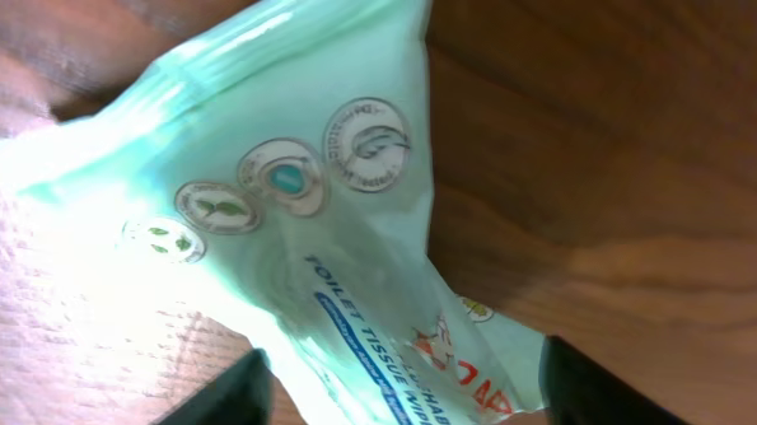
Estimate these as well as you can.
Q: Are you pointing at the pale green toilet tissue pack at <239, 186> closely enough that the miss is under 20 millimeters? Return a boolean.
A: false
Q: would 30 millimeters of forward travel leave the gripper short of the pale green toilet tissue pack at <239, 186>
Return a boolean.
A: false
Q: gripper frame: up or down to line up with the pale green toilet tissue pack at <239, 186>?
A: up
